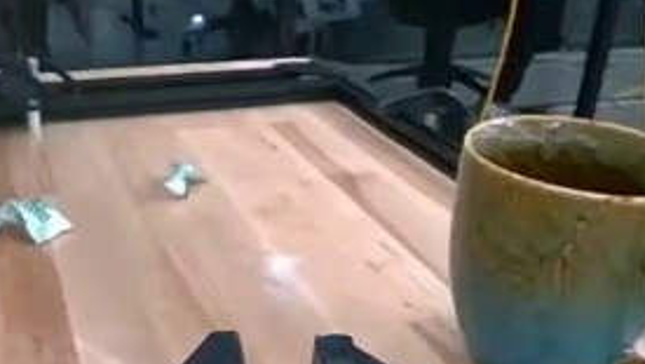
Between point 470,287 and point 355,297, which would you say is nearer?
point 470,287

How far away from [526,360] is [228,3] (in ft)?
10.062

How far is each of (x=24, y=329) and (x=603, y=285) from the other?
11.05 inches

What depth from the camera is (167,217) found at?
1.721 feet

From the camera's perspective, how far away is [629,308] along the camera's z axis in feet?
1.124

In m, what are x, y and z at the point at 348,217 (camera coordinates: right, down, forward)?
(0.016, 0.026, 0.546)

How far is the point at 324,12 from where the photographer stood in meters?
3.151

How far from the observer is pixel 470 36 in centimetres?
317.6

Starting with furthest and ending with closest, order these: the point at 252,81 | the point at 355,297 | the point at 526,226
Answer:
the point at 252,81, the point at 355,297, the point at 526,226

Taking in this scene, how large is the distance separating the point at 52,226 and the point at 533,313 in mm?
305

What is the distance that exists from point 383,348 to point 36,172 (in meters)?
0.333

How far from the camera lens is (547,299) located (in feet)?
1.109

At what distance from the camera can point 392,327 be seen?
0.419m

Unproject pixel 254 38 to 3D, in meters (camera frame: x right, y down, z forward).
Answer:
(-0.299, -0.599, 3.258)

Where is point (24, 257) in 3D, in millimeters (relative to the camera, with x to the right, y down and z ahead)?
(-188, 47, 458)

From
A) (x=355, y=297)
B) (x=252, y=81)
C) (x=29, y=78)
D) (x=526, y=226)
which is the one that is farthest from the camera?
(x=252, y=81)

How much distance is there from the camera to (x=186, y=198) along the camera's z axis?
557 mm

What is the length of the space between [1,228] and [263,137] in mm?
272

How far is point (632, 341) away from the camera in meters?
0.359

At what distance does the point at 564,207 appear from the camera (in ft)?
1.042

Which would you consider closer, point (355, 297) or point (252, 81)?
point (355, 297)

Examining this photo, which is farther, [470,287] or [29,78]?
[29,78]
